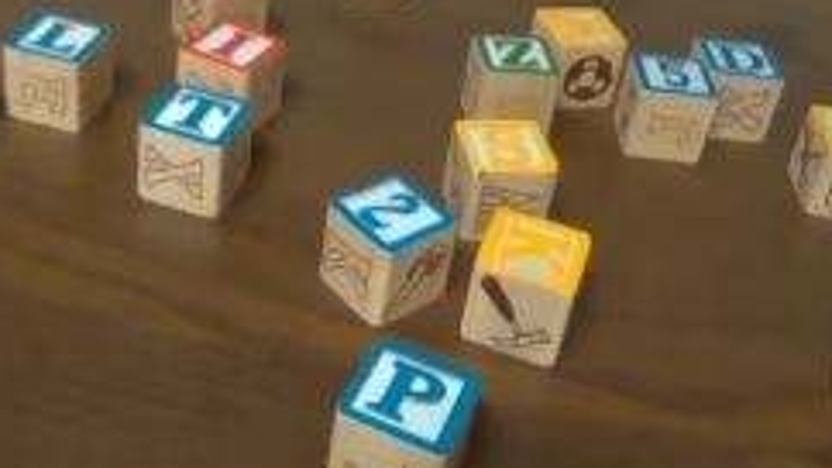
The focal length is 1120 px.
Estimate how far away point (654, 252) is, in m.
0.386
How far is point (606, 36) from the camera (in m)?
0.448
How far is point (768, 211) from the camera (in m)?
0.413
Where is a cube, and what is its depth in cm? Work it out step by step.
Pixel: (400, 431)
Edge pixels: (338, 408), (459, 457)
Size in pixels = sqrt((459 - 338)^2 + (457 - 408)^2) = 131 px
Actual size ≈ 3.1 cm
Depth = focal length * actual size / size in pixels = 1120 * 3.1 / 131 = 26.5 cm
